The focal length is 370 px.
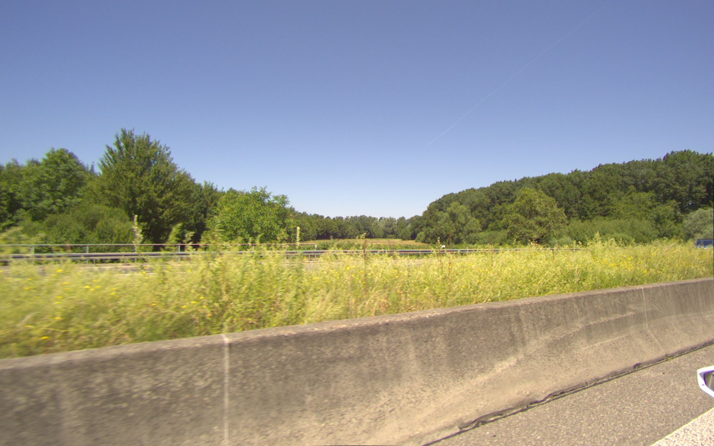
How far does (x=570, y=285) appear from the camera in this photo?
14.7 feet

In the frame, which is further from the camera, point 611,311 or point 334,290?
point 611,311

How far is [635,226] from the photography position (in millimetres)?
74903

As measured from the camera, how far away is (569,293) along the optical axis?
4157 millimetres

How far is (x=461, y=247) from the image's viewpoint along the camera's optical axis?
32024 mm

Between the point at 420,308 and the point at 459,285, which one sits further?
the point at 459,285

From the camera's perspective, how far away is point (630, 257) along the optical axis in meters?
7.37

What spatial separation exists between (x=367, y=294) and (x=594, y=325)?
2.61 metres

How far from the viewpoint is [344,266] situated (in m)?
4.40

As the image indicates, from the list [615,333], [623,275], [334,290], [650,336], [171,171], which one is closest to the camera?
[334,290]

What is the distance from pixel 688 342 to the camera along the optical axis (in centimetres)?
488

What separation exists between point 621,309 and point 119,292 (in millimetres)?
5241

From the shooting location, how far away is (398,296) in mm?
3429

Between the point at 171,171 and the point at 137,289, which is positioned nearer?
the point at 137,289

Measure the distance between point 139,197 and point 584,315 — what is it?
3630 centimetres

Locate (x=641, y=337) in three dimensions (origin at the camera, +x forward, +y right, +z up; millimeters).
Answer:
(4496, 3456, -1318)

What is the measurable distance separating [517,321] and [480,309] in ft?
1.49

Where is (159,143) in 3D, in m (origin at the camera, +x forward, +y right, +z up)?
(37.43, -20.46, 8.06)

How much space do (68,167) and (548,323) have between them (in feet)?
136

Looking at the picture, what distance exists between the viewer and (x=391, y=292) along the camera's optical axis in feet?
12.1

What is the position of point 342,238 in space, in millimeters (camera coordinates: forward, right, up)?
(30949, -1458, -1019)

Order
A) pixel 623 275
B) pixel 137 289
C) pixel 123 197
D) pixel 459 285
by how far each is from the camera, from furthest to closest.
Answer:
pixel 123 197 → pixel 623 275 → pixel 459 285 → pixel 137 289

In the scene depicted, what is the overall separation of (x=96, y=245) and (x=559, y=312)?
24137mm
